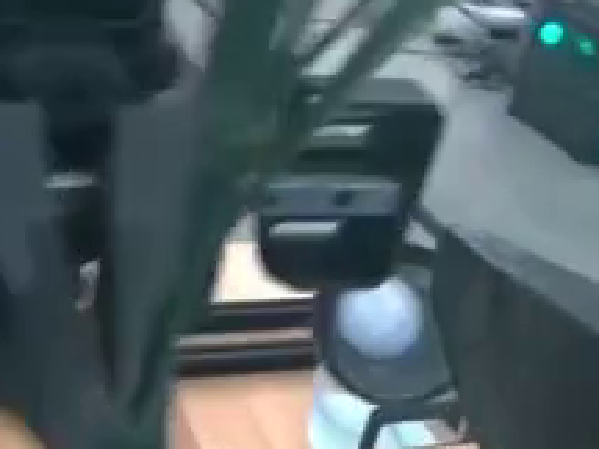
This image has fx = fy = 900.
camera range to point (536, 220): 127.6 inches
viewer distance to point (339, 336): 25.6 inches
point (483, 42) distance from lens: 171.8 inches
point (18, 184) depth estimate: 6.6 inches
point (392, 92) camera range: 9.0 inches
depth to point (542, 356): 3.6 inches
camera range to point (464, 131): 148.5 inches
